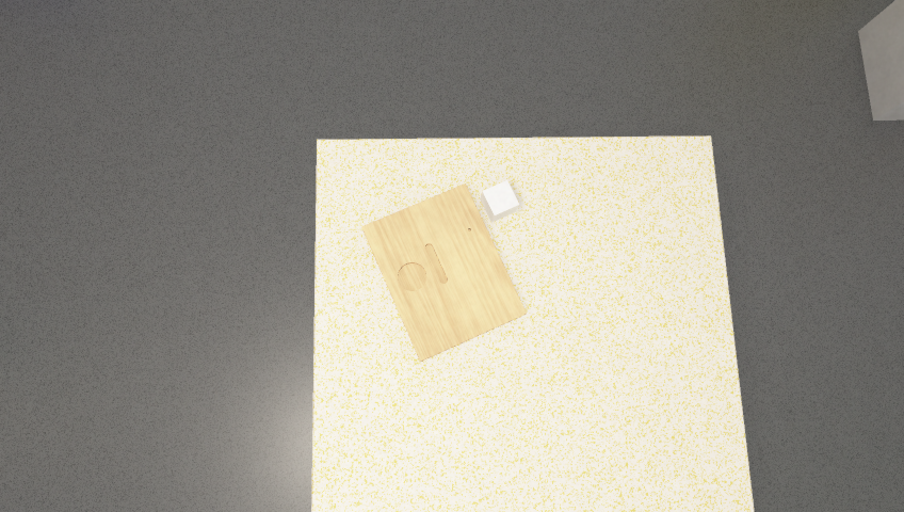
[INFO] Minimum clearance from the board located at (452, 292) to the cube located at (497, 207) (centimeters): 1
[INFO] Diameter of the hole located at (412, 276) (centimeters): 4
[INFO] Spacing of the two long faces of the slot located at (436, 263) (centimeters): 1
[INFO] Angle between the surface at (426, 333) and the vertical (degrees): 90
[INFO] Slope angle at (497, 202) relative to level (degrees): 0
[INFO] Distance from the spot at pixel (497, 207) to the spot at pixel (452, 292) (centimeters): 13
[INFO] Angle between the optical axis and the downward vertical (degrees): 12
